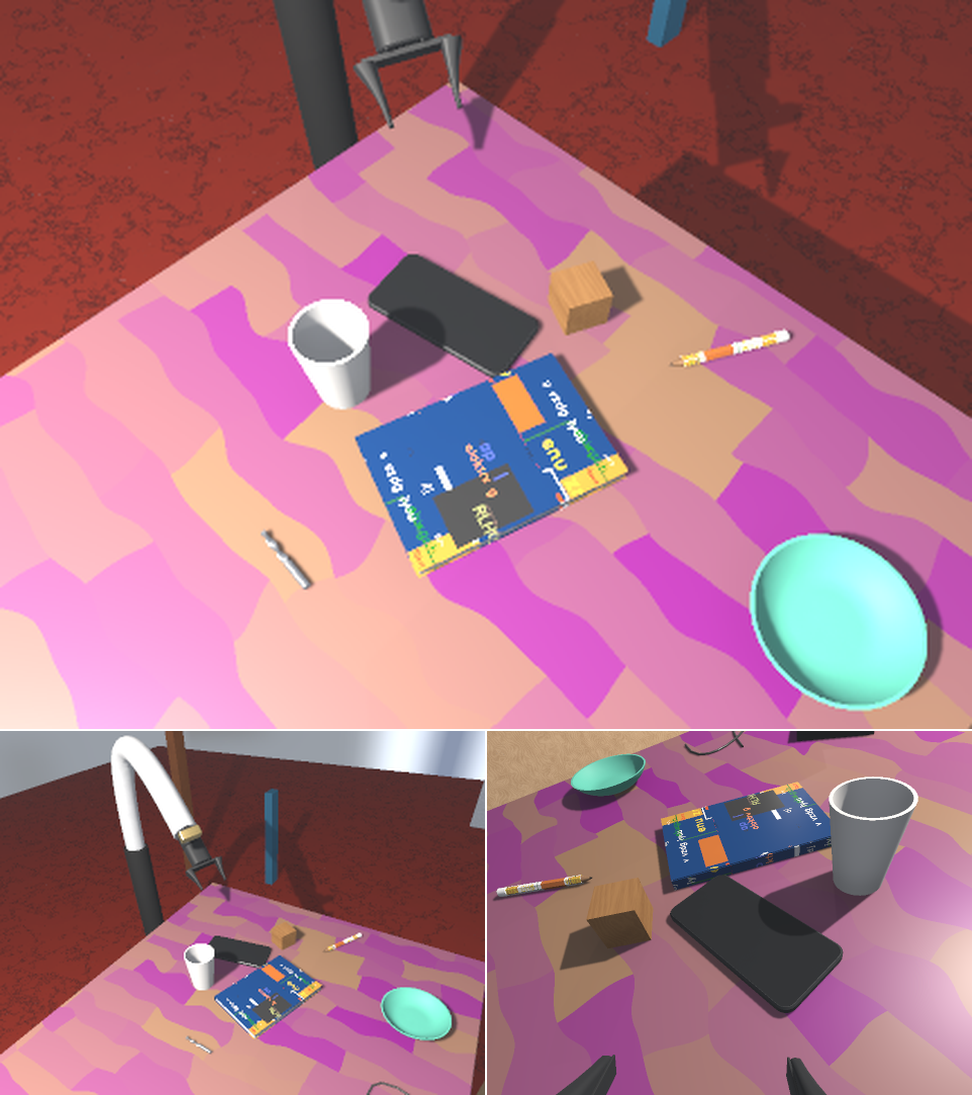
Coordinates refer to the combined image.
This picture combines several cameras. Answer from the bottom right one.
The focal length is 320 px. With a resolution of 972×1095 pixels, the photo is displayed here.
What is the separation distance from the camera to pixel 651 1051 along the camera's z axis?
24.2 cm

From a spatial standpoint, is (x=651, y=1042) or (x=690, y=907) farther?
(x=690, y=907)

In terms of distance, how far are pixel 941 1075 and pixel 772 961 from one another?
132 mm

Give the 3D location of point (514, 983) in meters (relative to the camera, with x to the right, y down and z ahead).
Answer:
(-0.203, 0.066, 0.306)

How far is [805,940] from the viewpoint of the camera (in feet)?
0.904

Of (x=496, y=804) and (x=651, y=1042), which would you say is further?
(x=496, y=804)

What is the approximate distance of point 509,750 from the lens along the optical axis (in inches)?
25.06

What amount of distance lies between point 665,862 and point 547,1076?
0.808 ft

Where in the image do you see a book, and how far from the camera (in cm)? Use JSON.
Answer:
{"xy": [743, 834], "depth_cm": 38.2}

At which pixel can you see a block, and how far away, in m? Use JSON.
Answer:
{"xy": [620, 913], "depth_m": 0.283}

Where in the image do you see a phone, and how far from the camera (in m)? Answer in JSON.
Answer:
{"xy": [758, 942], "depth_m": 0.282}

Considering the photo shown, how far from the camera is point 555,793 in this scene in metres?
0.584

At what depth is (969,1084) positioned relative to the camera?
0.196 metres

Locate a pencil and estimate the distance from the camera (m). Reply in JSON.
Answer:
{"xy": [543, 886], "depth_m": 0.388}

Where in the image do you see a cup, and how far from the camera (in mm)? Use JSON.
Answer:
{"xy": [867, 838], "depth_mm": 252}

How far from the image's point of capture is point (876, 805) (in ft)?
0.950

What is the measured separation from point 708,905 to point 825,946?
11.9cm

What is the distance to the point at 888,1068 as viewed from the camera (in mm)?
209

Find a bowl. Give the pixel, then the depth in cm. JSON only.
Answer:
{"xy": [609, 774], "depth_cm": 58.4}

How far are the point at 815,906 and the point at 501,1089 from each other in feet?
0.966

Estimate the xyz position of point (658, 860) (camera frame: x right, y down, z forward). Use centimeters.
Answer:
(-8.8, -6.6, 40.0)

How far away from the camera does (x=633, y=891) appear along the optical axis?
11.78 inches
